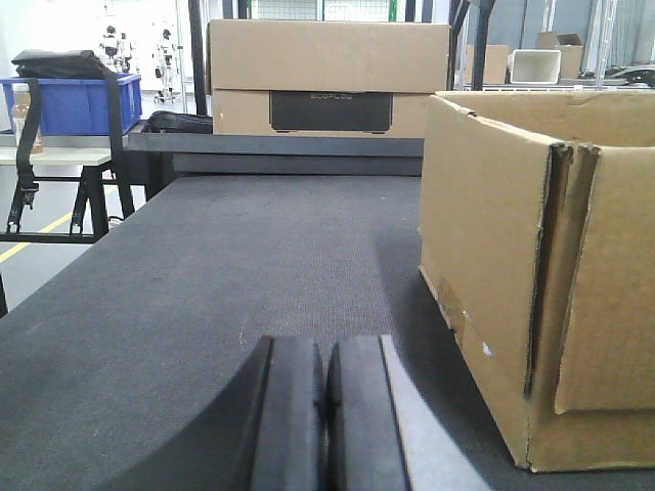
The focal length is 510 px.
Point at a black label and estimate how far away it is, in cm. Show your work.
Position in the image: (331, 112)
Edges: (270, 111), (391, 112)
Size in pixels = sqrt((391 - 270)^2 + (112 - 111)^2) = 121 px
True size: about 24.2 cm
Distance from the camera = focal length * true size / size in pixels = 510 * 24.2 / 121 = 102.0 cm
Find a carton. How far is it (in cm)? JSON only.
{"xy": [532, 266], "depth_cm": 26.4}
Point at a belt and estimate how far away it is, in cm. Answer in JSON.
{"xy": [234, 266], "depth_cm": 59.3}
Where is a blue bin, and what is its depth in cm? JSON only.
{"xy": [72, 102], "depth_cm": 149.9}
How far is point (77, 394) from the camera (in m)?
0.37
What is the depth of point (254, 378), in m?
0.09
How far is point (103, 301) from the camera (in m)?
0.51
